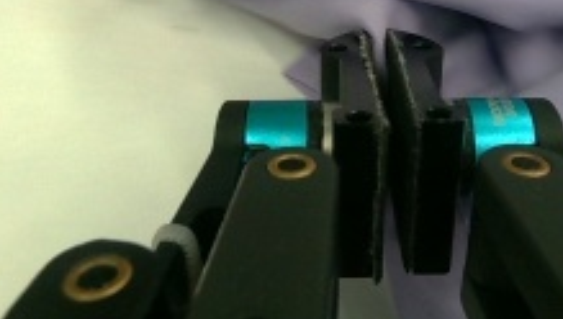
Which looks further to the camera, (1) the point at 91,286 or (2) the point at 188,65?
(2) the point at 188,65

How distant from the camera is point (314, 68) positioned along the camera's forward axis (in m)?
0.115

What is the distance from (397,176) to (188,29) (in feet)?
0.226

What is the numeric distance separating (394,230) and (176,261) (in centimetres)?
4.3

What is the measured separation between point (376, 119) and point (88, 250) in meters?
0.044

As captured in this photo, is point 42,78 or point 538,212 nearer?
point 538,212

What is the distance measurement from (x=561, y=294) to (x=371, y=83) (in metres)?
0.050

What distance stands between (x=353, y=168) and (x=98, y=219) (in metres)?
0.060

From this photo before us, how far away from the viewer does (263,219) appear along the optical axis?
0.066 m

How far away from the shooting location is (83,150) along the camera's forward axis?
0.416 ft

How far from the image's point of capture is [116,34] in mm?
138

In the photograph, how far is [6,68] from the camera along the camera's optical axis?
13.8cm

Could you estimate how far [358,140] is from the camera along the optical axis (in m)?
0.085

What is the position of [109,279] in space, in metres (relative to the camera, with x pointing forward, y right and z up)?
(0.064, -0.018, -0.013)

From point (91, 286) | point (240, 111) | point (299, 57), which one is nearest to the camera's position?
point (91, 286)

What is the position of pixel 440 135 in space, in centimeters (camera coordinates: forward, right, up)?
(8.2, 2.4, 0.4)

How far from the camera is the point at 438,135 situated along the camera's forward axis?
3.22 inches

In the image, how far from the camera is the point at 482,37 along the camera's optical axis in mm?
123

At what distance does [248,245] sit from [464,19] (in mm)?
86

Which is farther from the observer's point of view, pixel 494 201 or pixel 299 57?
pixel 299 57

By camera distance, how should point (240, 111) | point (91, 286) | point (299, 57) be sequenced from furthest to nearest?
point (299, 57)
point (240, 111)
point (91, 286)

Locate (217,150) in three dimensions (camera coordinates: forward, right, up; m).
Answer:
(0.088, -0.010, 0.002)

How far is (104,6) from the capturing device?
142 millimetres
